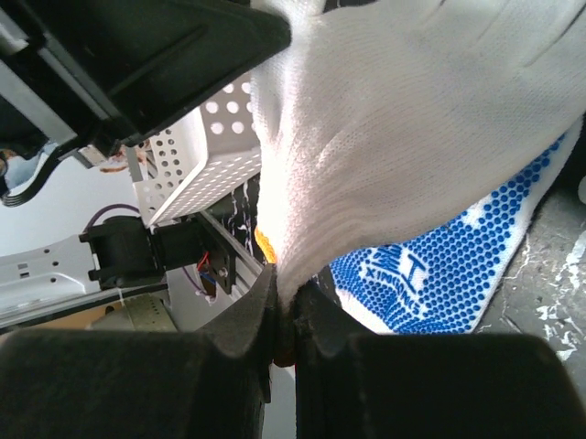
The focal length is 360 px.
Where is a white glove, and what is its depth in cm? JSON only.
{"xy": [403, 119], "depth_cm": 11.5}
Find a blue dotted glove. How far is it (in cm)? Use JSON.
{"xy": [439, 273], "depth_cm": 19.2}
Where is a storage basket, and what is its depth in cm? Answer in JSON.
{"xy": [205, 147], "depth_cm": 23.5}
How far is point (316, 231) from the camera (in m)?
0.112
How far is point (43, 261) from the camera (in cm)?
39.3
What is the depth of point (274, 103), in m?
0.136
